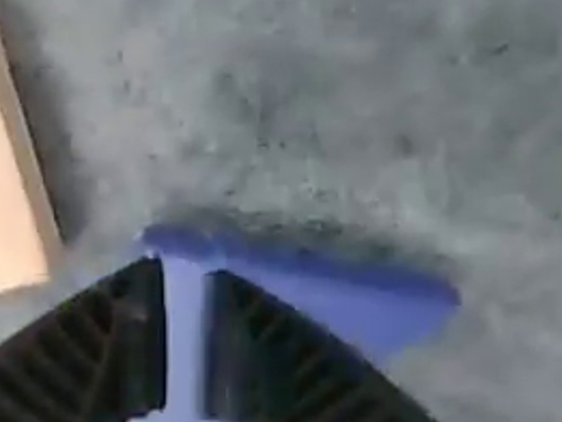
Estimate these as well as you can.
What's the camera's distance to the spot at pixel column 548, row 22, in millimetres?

134 millimetres

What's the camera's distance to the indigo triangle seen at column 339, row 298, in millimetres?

139 millimetres

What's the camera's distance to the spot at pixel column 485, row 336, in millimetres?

149 millimetres

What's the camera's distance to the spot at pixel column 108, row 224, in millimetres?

145 millimetres

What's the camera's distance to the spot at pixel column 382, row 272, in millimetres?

144 millimetres

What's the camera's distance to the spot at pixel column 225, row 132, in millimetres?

140 millimetres

